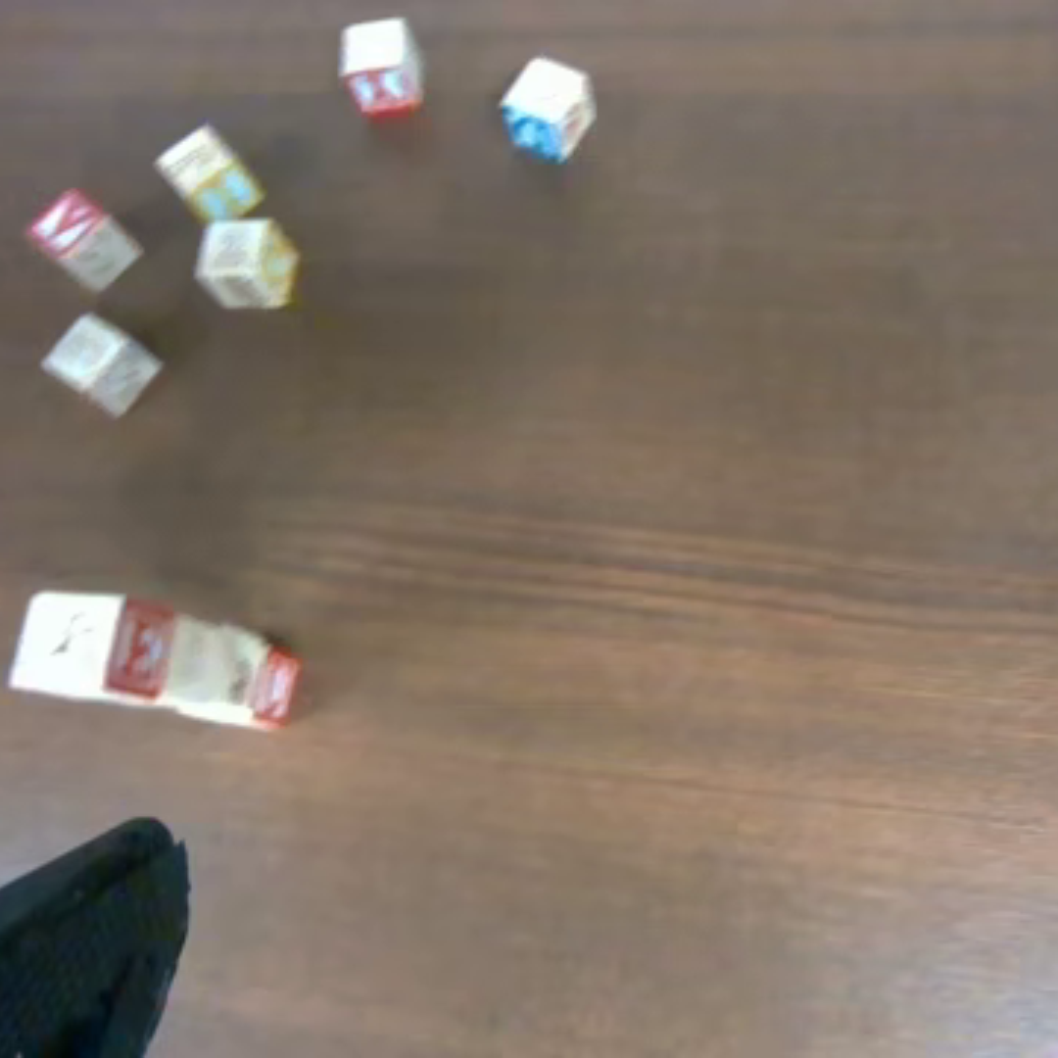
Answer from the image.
Any idea how wide the pale cube seen at (248, 254) is?
Options: 4.3cm | 2.9cm
4.3cm

What's the straight distance from the pale cube seen at (248, 254) over to the faintly marked block seen at (98, 362)?
Options: 8.4cm | 5.4cm
8.4cm

